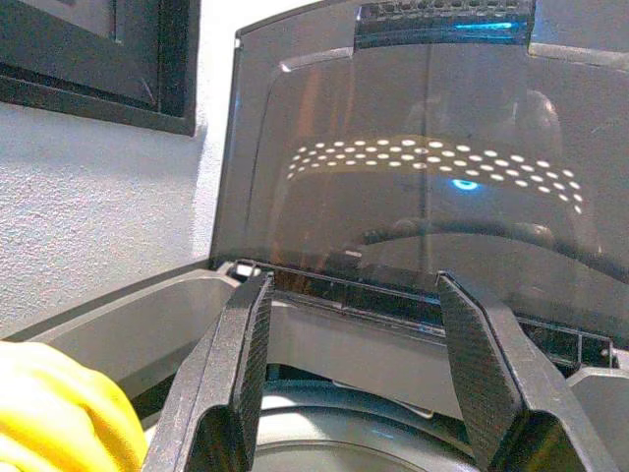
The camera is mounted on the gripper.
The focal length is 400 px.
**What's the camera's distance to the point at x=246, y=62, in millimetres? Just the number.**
436

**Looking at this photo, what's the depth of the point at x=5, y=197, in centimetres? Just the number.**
40.5

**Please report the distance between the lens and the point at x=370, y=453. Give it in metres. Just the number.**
0.431

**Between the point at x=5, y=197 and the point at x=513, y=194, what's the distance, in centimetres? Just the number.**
49.8

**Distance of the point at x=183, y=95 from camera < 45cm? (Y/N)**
N.

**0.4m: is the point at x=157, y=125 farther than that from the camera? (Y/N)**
Y.

